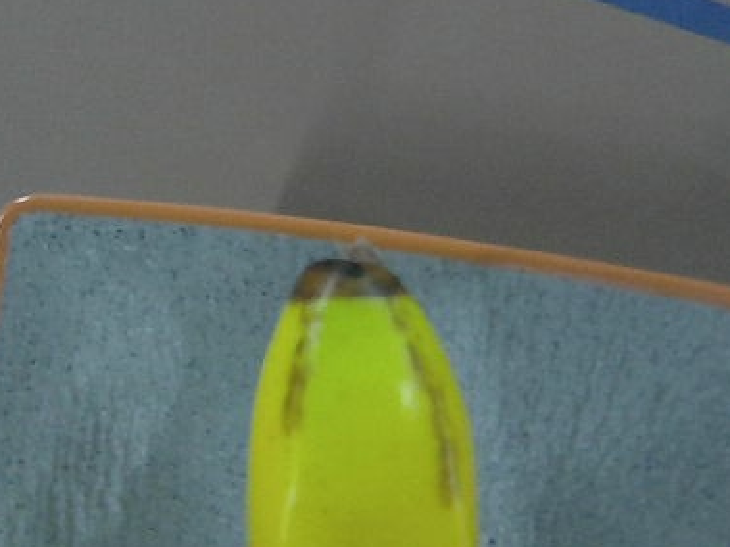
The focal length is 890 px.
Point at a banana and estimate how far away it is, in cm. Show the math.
Position in the image: (362, 459)
Edges: (252, 428), (469, 428)
Span in pixels = 469 − 252 = 217 px
Real span ≈ 3.8 cm
Depth = focal length × real span ÷ span in pixels = 890 × 3.8 ÷ 217 = 15.6 cm
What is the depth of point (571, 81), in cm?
24.3
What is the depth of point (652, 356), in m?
0.18
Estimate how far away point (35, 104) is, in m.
0.26
